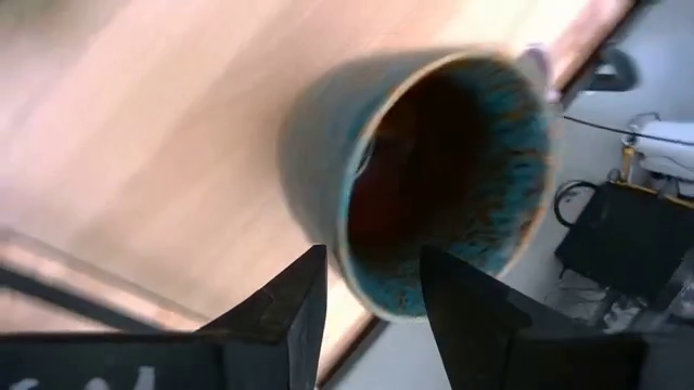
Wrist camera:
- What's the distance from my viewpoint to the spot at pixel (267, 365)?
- About 1.9 inches
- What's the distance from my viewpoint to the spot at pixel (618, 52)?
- About 20.1 inches
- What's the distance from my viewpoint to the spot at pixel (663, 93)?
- About 88.1 inches
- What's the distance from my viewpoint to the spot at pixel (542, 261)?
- About 88.2 inches
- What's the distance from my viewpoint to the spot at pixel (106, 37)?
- About 5.8 inches
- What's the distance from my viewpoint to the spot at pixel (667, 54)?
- About 82.4 inches
